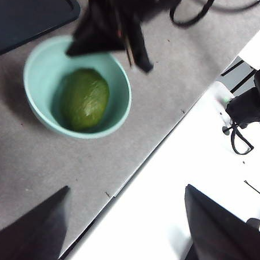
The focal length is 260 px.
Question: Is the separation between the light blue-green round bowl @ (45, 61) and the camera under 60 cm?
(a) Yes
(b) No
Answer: (a) Yes

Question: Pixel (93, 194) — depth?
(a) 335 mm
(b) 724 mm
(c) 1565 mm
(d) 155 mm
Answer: (a) 335 mm

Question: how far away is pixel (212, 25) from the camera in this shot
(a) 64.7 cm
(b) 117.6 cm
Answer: (a) 64.7 cm

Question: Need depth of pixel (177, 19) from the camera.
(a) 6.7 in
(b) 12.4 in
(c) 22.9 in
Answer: (c) 22.9 in

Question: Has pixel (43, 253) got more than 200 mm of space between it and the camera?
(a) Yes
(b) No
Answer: (b) No

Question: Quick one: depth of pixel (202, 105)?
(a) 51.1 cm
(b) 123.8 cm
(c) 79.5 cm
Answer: (a) 51.1 cm

